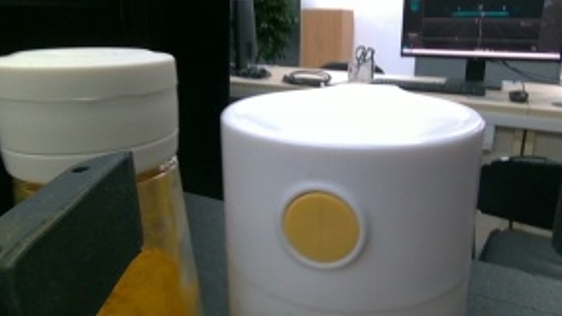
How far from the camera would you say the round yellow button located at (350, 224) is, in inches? I'd estimate 3.5 inches.
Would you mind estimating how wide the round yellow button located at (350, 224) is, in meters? Somewhere near 0.017 meters.
